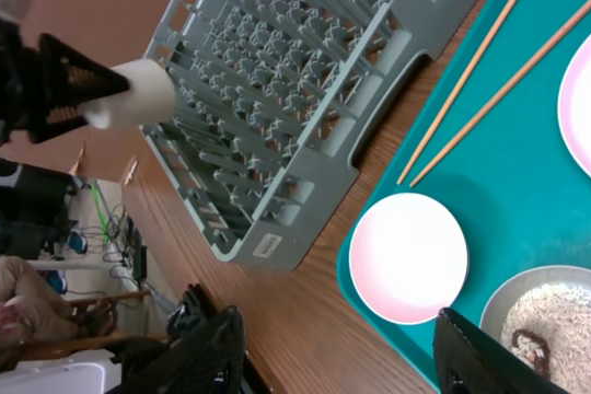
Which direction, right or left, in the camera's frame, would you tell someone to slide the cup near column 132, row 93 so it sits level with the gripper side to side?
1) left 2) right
2)
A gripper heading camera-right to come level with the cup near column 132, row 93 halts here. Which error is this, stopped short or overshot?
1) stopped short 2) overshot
2)
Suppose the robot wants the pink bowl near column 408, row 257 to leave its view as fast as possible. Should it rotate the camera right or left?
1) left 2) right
1)
